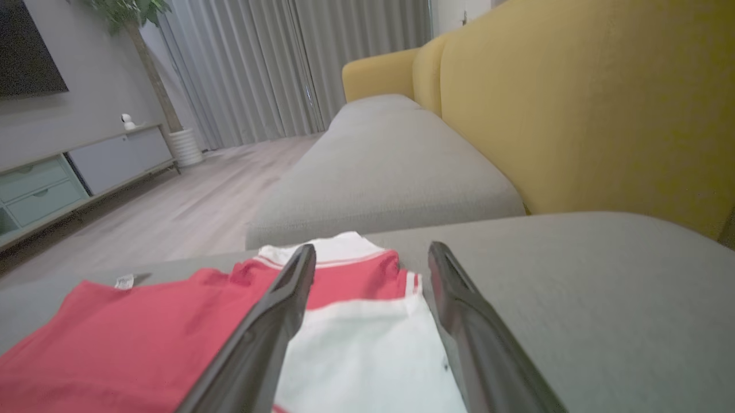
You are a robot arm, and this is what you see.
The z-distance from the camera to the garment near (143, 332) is 249 mm.
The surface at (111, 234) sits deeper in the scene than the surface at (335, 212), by 1077 mm.
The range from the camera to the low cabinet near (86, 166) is 1835 mm.
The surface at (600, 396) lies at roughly 156 mm from the camera.
